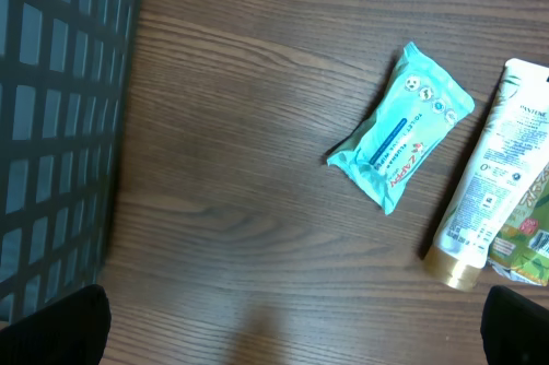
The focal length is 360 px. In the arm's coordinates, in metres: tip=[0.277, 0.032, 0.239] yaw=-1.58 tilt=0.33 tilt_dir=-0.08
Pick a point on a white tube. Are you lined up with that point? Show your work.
White tube: at (545, 97)
Spot straight below the gripper: (283, 182)
Error right in the image: about 0.228 m
Error up in the image: about 0.081 m
Image right, in the arm's axes = (cos(yaw), sin(yaw)) = (cos(-1.58), sin(-1.58)) = (-0.009, -1.000)
Image up, in the arm's axes = (-sin(yaw), cos(yaw)) = (1.000, -0.009)
Move = error right * image right + error up * image up = 0.228 * (-0.009, -1.000) + 0.081 * (1.000, -0.009) = (0.079, -0.229) m
Goal = tip + move = (0.277, 0.032) + (0.079, -0.229) = (0.356, -0.197) m
Distance to move = sqrt(0.079^2 + (-0.229)^2) = 0.242 m
Lined up (within 0.02 m)? 0.242 >= 0.02, so no
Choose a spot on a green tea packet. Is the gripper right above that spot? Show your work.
Green tea packet: at (525, 246)
Spot straight below the gripper: (283, 182)
Error right in the image: about 0.208 m
Error up in the image: about -0.046 m
Image right, in the arm's axes = (cos(yaw), sin(yaw)) = (cos(-1.58), sin(-1.58)) = (-0.009, -1.000)
Image up, in the arm's axes = (-sin(yaw), cos(yaw)) = (1.000, -0.009)
Move = error right * image right + error up * image up = 0.208 * (-0.009, -1.000) + (-0.046) * (1.000, -0.009) = (-0.048, -0.208) m
Goal = tip + move = (0.277, 0.032) + (-0.048, -0.208) = (0.229, -0.176) m
Distance to move = sqrt((-0.048)^2 + (-0.208)^2) = 0.213 m
Lined up (within 0.02 m)? 0.213 >= 0.02, so no
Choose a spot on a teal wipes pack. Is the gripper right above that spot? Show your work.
Teal wipes pack: at (380, 156)
Spot straight below the gripper: (283, 182)
Error right in the image: about 0.084 m
Error up in the image: about 0.028 m
Image right, in the arm's axes = (cos(yaw), sin(yaw)) = (cos(-1.58), sin(-1.58)) = (-0.009, -1.000)
Image up, in the arm's axes = (-sin(yaw), cos(yaw)) = (1.000, -0.009)
Move = error right * image right + error up * image up = 0.084 * (-0.009, -1.000) + 0.028 * (1.000, -0.009) = (0.027, -0.084) m
Goal = tip + move = (0.277, 0.032) + (0.027, -0.084) = (0.304, -0.052) m
Distance to move = sqrt(0.027^2 + (-0.084)^2) = 0.088 m
Lined up (within 0.02 m)? 0.088 >= 0.02, so no
